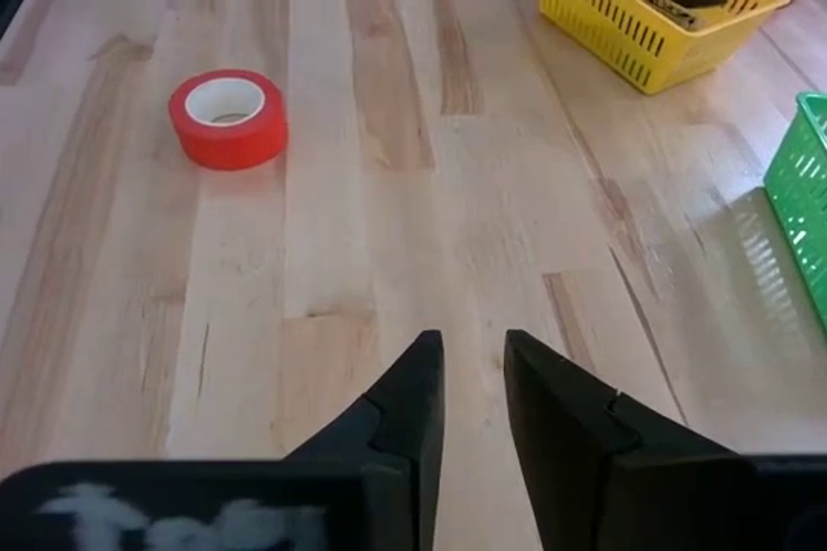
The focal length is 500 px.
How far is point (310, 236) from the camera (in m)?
0.262
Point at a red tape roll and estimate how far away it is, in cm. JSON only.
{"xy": [227, 101], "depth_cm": 29.2}
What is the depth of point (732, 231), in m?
0.291
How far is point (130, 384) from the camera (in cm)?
21.1
